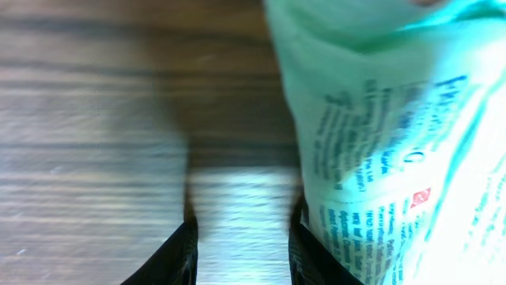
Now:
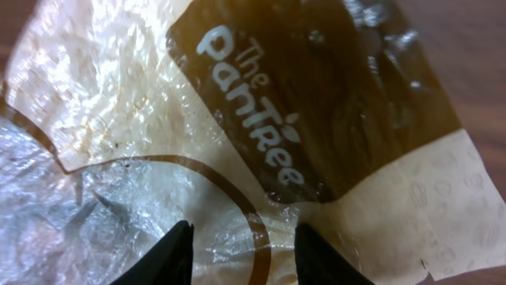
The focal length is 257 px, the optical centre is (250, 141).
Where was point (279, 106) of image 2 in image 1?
moved
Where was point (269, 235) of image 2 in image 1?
out of view
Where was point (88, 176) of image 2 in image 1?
out of view
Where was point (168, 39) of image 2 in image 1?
out of view
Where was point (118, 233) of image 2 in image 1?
out of view
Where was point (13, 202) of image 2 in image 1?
out of view
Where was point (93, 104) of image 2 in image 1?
out of view
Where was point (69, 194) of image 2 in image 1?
out of view
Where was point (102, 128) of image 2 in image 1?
out of view
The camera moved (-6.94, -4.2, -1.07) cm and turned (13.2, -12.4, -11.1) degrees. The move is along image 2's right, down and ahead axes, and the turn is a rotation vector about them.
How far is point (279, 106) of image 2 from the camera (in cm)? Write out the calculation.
Same point in image 1: it moved, so can't triangulate
Depth ≈ 8.4 cm
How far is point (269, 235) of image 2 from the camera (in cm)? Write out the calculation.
Same point in image 1: out of view, so can't triangulate
Depth ≈ 9.9 cm
